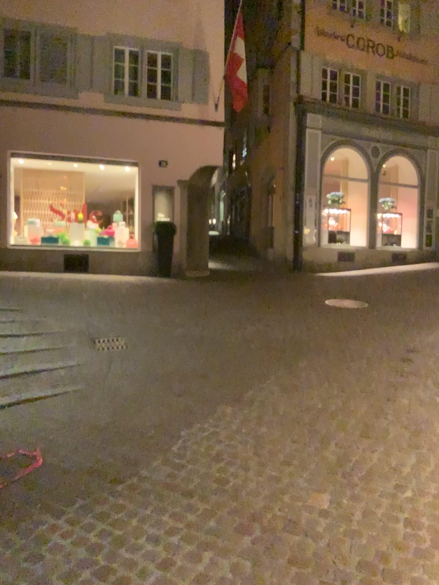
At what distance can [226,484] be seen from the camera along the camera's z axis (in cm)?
290

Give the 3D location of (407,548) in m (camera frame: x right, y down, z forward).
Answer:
(0.89, 1.24, 2.32)

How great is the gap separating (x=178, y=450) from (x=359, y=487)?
1.19 meters

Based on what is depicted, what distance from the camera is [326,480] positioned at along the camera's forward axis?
293 centimetres

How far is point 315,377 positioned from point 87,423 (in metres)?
2.19

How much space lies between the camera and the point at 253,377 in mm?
4754

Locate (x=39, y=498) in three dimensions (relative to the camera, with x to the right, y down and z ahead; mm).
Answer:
(-1010, 1192, 2760)

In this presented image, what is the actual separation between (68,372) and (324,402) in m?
2.42

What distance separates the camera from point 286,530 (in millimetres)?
2473

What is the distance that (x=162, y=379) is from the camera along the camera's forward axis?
4645 mm

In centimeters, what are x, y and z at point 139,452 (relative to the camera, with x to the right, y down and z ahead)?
(-53, 111, 328)

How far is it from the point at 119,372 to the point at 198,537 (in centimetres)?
253

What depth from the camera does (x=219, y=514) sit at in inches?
103

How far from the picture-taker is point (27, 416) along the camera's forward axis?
3.79m

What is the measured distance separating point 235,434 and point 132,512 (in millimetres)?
1109

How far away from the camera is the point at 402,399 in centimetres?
414

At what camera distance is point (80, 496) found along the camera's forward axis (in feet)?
9.12
